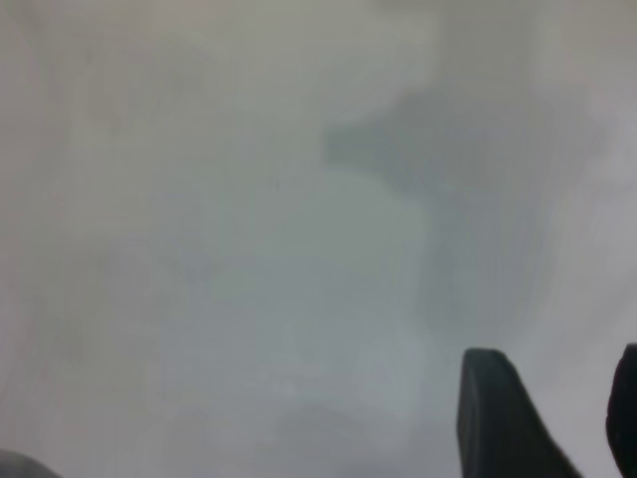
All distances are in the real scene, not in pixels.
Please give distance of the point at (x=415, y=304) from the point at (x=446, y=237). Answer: Close to 4.7 centimeters.
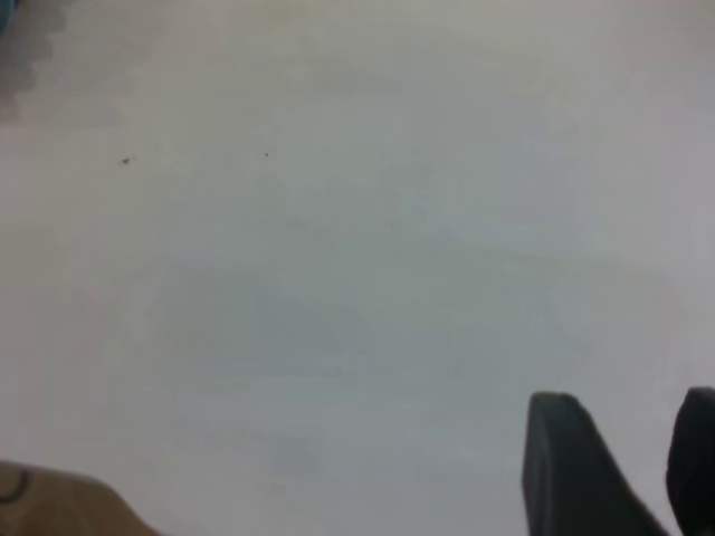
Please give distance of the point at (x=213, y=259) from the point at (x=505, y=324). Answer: Close to 21.5 centimeters.
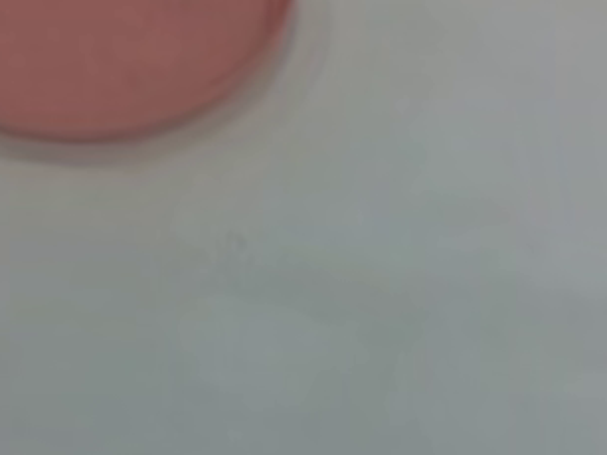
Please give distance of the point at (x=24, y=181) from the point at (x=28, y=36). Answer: Close to 8.2 centimeters.
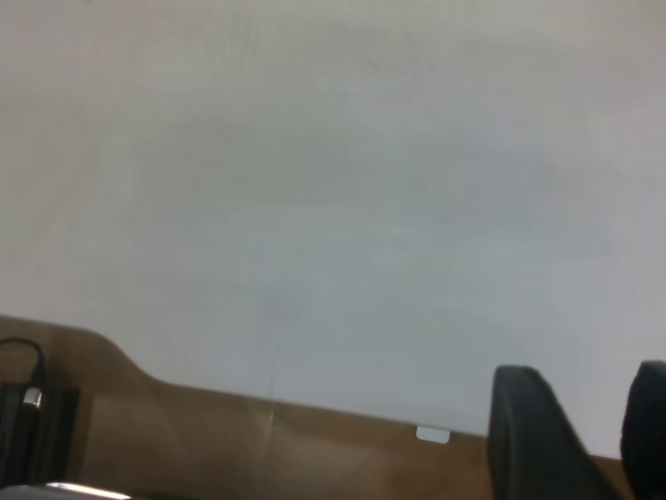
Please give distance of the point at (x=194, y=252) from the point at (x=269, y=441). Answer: Close to 13.0 centimeters.
